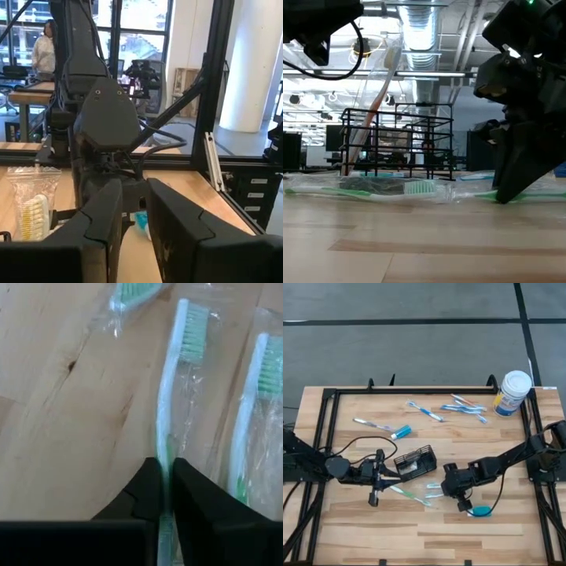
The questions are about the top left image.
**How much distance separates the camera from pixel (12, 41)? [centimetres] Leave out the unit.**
399.1

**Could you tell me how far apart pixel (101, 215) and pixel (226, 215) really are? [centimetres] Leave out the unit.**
47.7

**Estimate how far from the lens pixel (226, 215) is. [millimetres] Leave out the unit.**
499

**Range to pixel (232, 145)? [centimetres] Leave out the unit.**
385.3

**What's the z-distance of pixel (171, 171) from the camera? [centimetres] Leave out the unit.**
67.3

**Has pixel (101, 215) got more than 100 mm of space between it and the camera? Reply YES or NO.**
NO

